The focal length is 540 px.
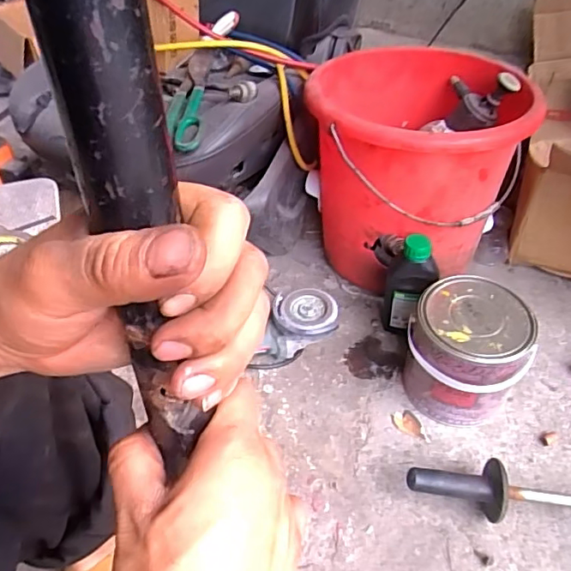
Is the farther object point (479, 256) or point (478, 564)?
point (479, 256)

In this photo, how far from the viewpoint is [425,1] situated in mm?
1281

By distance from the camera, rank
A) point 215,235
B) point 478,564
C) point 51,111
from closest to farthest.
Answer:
point 215,235
point 478,564
point 51,111

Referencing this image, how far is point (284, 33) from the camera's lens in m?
1.092

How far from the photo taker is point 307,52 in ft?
3.583

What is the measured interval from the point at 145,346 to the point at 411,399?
0.676 metres

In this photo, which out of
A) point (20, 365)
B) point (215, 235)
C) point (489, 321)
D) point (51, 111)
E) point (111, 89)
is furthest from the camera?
point (51, 111)

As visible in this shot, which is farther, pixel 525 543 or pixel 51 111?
pixel 51 111

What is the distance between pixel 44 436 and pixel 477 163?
64.6 centimetres

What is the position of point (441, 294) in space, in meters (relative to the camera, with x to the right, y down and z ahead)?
(0.219, 0.013, 0.758)

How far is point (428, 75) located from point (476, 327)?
1.564ft

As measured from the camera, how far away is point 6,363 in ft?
0.743

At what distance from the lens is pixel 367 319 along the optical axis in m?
0.957

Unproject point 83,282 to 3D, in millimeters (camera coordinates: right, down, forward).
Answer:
(-63, -1, 170)

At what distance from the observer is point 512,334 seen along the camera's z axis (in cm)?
70.9

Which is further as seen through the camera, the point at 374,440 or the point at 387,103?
the point at 387,103

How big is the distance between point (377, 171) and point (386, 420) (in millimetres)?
368

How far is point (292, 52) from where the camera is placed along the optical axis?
1086mm

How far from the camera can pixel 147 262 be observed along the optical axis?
15.7 cm

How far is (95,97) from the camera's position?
0.479 feet

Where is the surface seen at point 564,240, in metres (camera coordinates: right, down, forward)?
(0.484, -0.078, 0.939)

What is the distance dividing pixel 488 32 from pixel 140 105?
1.315 m

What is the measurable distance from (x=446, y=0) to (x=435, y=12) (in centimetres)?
4.1
